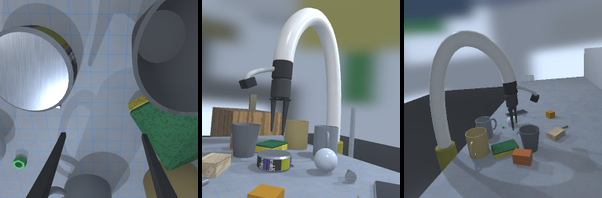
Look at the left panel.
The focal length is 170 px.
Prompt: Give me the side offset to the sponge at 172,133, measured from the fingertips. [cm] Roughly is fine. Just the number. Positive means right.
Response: 8

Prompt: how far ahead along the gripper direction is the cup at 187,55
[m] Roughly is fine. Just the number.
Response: 0.05

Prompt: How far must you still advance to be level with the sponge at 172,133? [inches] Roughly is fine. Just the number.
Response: 2

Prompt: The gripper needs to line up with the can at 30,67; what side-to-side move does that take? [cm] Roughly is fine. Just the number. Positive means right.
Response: -7

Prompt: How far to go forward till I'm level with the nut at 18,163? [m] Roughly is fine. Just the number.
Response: 0.07

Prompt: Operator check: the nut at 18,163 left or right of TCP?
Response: left

